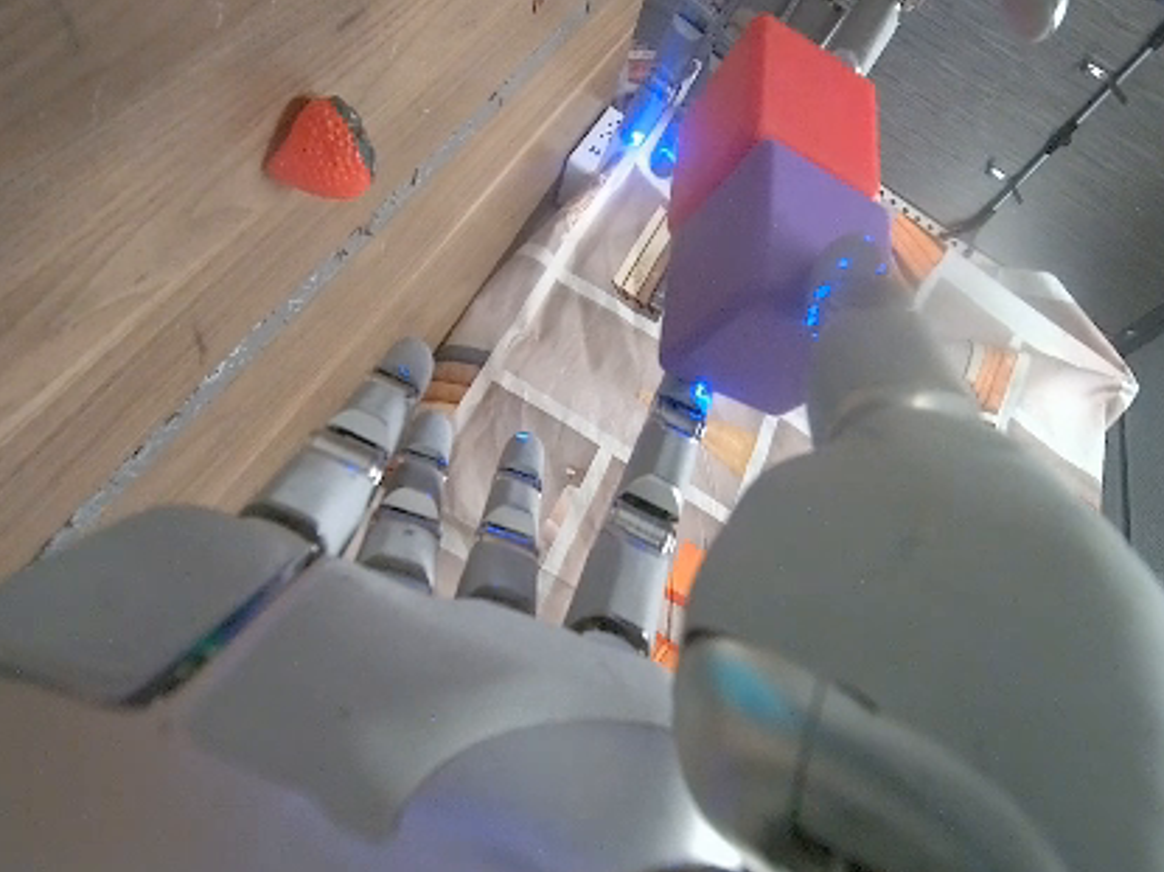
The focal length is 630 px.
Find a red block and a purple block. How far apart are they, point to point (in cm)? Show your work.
Red block: pixel (786, 93), depth ≈ 14.3 cm
Purple block: pixel (781, 211), depth ≈ 12.8 cm
Offset across the image ≈ 3.1 cm
Depth offset = 14.3 − 12.8 = 1.5 cm
Straight-line distance = √(offset across the image² + depth offset²) = √(3.1² + 1.5²) = 3.4 cm
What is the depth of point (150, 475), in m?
0.33
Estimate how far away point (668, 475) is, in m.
0.14
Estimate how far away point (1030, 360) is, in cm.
88.6
